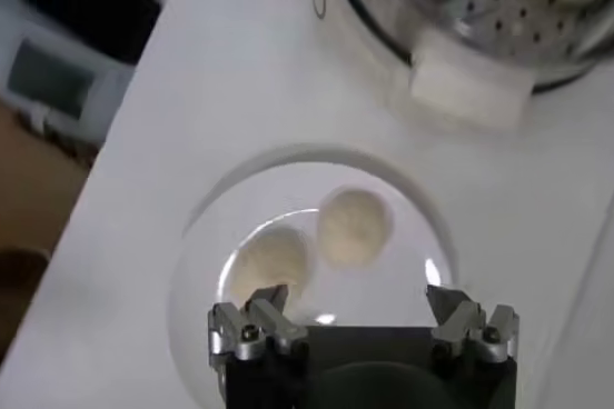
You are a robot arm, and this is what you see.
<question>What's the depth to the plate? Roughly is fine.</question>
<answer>Somewhere near 37 cm.</answer>
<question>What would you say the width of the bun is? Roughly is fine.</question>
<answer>Close to 8 cm.</answer>
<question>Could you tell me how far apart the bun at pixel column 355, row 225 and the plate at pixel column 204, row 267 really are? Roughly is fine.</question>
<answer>Roughly 16 cm.</answer>
